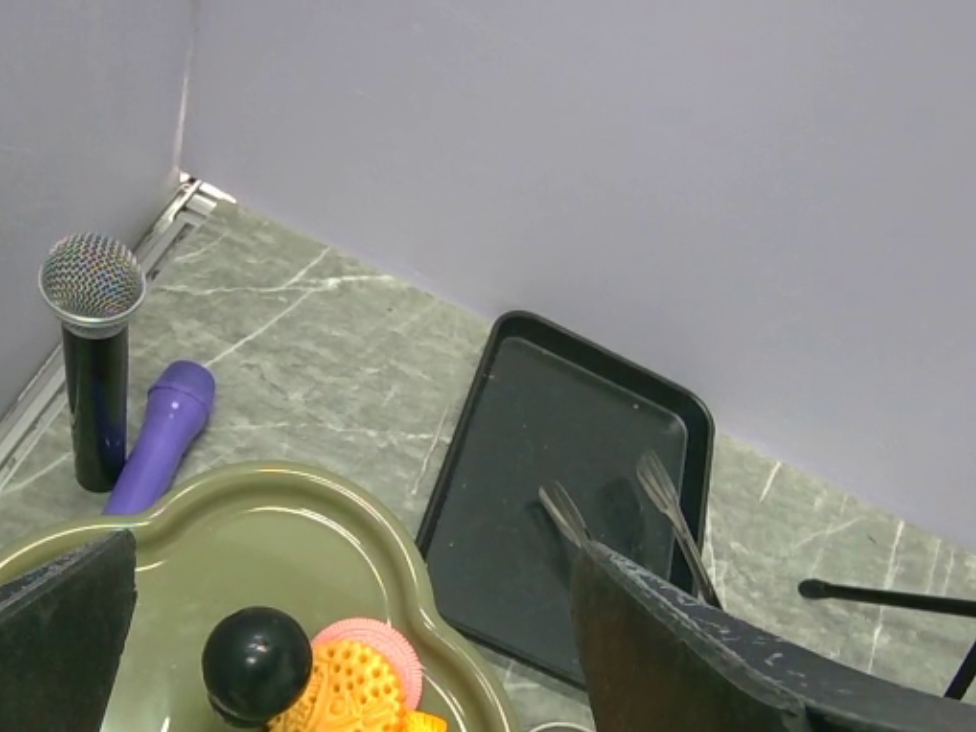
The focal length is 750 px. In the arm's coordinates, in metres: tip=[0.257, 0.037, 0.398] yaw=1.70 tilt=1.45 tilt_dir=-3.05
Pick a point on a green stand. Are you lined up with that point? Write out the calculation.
Green stand: at (250, 518)
Going straight down, the gripper lands at: (292, 645)
Offset right in the picture ≈ -0.008 m
Offset up in the picture ≈ 0.074 m
Picture right, in the arm's axes = (cos(yaw), sin(yaw)) = (cos(1.70), sin(1.70)) = (-0.129, 0.992)
Picture up, in the arm's axes = (-sin(yaw), cos(yaw)) = (-0.992, -0.129)
Move = offset right × picture right + offset up × picture up = -0.008 × (-0.129, 0.992) + 0.074 × (-0.992, -0.129) = (-0.072, -0.017) m
Goal = tip + move = (0.257, 0.037) + (-0.072, -0.017) = (0.185, 0.020) m
Length of the move = √((-0.072)² + (-0.017)²) = 0.074 m
Lined up (within 0.02 m)? 0.074 ≥ 0.02, so no
